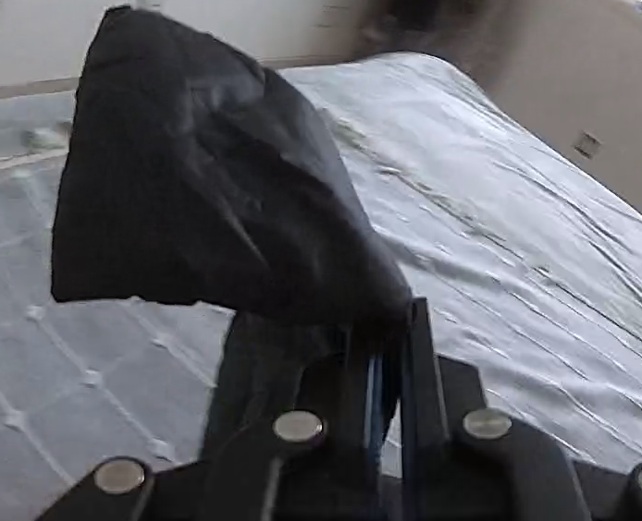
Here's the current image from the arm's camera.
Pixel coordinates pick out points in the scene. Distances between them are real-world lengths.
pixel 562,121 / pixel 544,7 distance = 19.1 inches.
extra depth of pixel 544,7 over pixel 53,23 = 36.3 inches.
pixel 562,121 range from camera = 85.4 inches.
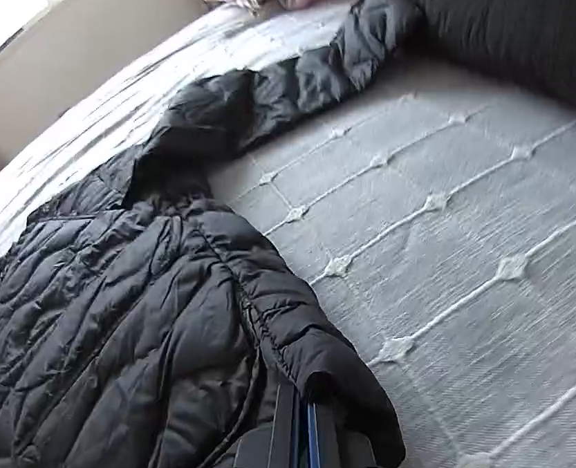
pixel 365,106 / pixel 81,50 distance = 93.0 inches.
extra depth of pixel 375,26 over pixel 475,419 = 10.3 inches.
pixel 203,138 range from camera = 17.9 inches.
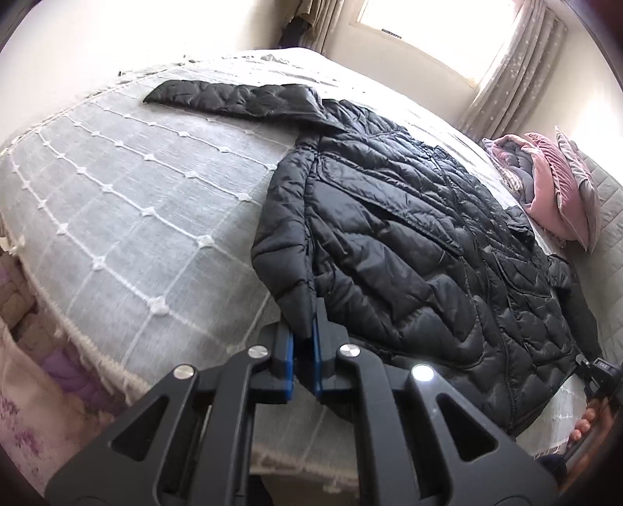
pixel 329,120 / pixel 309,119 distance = 1.4 inches.
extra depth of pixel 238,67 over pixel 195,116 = 9.1 inches.
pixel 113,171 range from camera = 8.7 inches.
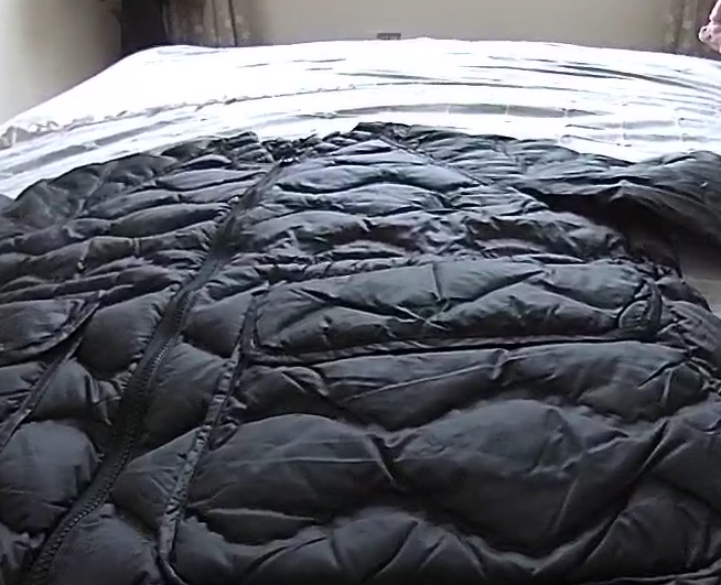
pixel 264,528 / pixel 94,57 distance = 97.7 inches.
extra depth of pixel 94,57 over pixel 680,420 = 80.5 inches.
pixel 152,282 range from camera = 17.3 inches.
